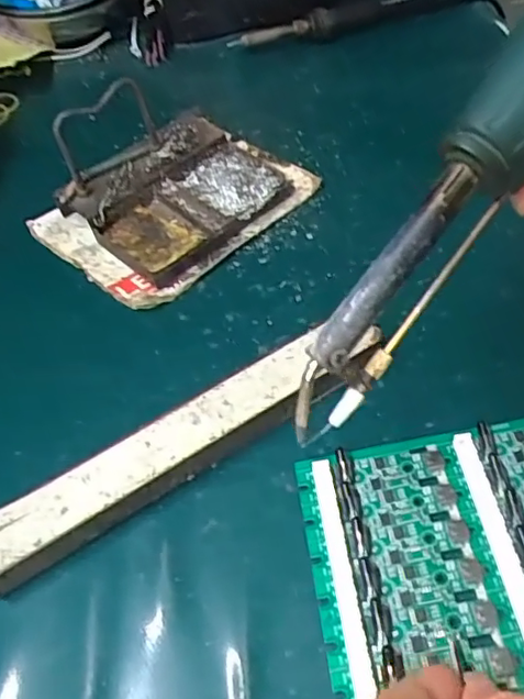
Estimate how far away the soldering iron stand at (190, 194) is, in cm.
37.6
